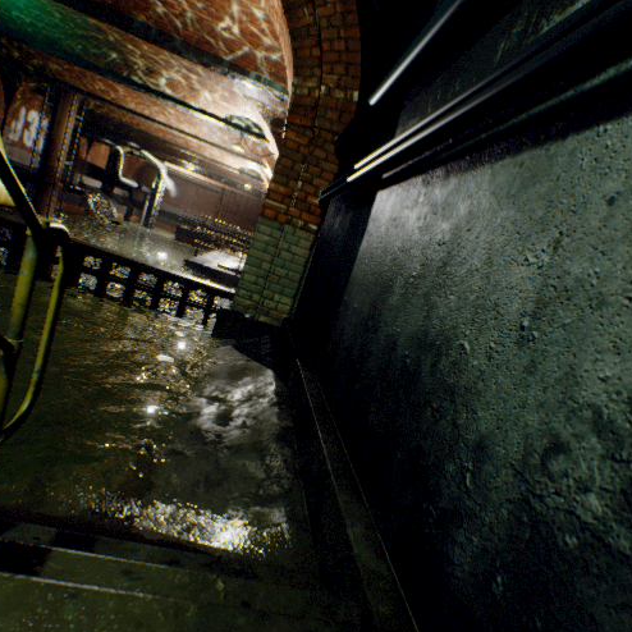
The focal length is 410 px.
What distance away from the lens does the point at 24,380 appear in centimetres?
286

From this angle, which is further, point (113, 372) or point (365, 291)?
point (113, 372)

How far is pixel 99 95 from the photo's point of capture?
17.4 m

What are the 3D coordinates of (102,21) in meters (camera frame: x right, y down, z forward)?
(-4.32, -5.99, 8.85)

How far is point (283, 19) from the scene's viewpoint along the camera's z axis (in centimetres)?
440

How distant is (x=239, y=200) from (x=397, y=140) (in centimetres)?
3779

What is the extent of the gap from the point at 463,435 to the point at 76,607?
83cm

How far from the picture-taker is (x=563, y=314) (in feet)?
2.61

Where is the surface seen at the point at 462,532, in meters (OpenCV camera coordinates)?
(0.33, 0.48, 0.87)

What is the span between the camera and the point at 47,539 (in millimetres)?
1106

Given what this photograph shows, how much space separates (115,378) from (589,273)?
3075 mm

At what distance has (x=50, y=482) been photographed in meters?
1.79

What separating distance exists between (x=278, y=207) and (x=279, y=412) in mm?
2748

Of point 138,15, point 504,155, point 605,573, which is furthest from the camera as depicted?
point 138,15

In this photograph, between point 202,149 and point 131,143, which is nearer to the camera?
point 202,149

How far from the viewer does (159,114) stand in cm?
1735

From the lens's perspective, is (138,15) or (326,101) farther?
(138,15)

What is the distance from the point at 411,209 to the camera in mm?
1886

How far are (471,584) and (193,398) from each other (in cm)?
245

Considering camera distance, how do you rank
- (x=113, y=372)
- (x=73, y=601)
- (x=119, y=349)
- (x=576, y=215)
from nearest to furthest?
1. (x=73, y=601)
2. (x=576, y=215)
3. (x=113, y=372)
4. (x=119, y=349)

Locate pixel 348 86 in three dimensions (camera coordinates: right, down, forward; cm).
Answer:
(34, -233, 430)

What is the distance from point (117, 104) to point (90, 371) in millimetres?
18145

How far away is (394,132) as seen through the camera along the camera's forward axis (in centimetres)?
262
